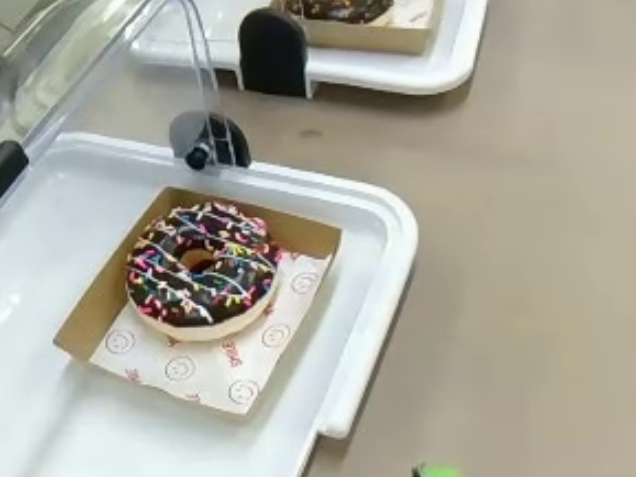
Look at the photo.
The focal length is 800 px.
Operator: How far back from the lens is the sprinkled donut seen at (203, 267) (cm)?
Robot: Close to 47.1 cm.
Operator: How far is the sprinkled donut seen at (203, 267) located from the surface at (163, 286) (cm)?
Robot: I get 2.7 cm.
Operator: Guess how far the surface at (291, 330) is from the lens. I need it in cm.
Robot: Depth: 46.0 cm.
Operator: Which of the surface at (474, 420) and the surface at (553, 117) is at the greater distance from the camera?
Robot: That would be the surface at (553, 117).
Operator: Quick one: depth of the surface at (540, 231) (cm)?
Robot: Approximately 53.2 cm.
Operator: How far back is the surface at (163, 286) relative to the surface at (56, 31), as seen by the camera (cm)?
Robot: by 6.7 cm
